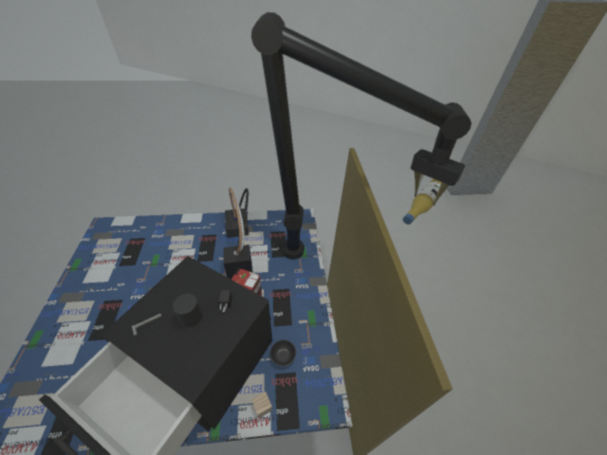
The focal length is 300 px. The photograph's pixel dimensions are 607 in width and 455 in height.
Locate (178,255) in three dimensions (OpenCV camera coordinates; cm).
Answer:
(-49.1, 11.0, 116.3)

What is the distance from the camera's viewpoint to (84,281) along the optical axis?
1.068 m

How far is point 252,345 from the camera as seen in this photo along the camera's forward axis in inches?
30.84

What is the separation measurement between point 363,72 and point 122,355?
2.991 feet

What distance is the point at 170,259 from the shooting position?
114.9 centimetres

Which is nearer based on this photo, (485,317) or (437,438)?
(437,438)

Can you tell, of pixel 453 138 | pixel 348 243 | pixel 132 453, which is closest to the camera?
pixel 132 453

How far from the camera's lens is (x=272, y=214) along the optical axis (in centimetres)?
134.3

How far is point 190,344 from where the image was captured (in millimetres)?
678

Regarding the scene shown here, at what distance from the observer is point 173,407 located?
0.692 metres

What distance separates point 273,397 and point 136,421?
1.106ft

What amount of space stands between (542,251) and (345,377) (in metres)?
1.917

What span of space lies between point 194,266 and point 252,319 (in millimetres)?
239

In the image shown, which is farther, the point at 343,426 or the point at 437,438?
the point at 437,438

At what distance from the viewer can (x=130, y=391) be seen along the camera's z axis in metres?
0.711

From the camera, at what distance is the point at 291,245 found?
1129 millimetres

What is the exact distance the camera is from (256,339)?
2.602ft

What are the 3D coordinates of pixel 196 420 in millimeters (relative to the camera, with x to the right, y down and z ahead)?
(-242, 438, 669)

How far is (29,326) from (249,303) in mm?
1807

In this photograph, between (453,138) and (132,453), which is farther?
(453,138)

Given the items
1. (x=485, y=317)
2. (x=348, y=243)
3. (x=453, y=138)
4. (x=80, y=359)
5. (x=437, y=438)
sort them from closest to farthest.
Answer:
(x=453, y=138)
(x=80, y=359)
(x=348, y=243)
(x=437, y=438)
(x=485, y=317)

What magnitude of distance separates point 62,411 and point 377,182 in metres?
2.662

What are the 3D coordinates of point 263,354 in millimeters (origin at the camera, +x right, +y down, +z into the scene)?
(-123, 390, 904)
